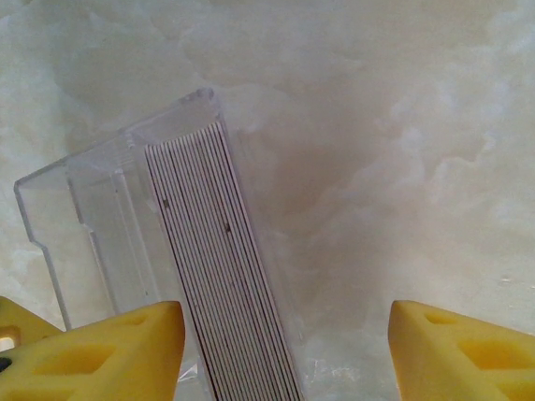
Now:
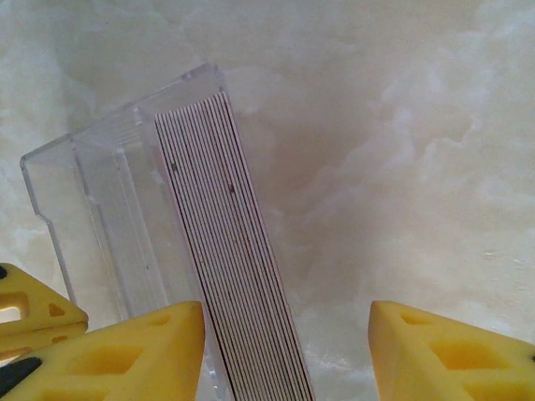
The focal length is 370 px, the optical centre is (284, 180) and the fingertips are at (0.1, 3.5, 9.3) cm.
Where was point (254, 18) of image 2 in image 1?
[256, 33]
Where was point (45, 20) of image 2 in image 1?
[43, 37]
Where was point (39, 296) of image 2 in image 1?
[30, 329]
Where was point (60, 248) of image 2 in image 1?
[57, 271]
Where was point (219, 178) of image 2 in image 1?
[212, 210]
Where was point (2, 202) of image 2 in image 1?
[1, 222]
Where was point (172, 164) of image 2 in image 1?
[164, 201]
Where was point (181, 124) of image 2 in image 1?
[173, 158]
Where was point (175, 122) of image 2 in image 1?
[167, 156]
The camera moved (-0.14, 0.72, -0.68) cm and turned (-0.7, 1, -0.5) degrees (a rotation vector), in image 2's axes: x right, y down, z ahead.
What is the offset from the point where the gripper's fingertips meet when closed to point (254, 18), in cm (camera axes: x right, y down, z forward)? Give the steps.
Same point in image 1: (256, 33)
Lens distortion: small
Corrected for the turn = (256, 33) rotated by (0.7, -1, 0.5) degrees = (251, 27)
Parallax in y = 27 - 18 = 9 px, too small to triangulate
Estimated depth ~ 16.3 cm
Right of the camera = (x - centre x) * depth / focal length = (254 - 284) * 16.3 / 370 = -1.3 cm
Down from the camera = (y - centre y) * depth / focal length = (18 - 180) * 16.3 / 370 = -7.1 cm
From the fingertips = (right, down, depth) - fingertips = (-1.3, -7.1, 16.3) - (0.1, 3.5, 9.3) = (-1.4, -10.6, 7.0) cm
Between the fingers? no
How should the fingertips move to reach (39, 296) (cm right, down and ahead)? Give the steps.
Same point in image 1: (30, 329)
Lens distortion: small
Corrected for the turn = (30, 329) rotated by (0.7, -1, 0.5) degrees = (20, 323)
Parallax in y = 323 - 296 = 27 px
Pixels from centre = 323 - 180 = 143 px
Depth = (focal length * move down - pixels from centre * move ahead) / parallax = (370 * 0.72 - 143 * (-0.68)) / 27 = (266.4 - (-97.24)) / 27 = 363.64 / 27 = 13.5 cm
Right of the camera ~ -9.1 cm
Down from the camera ~ 4.3 cm
From the fingertips = (right, down, depth) - fingertips = (-9.1, 4.3, 13.5) - (0.1, 3.5, 9.3) = (-9.2, 0.8, 4.2) cm
Between the fingers? no
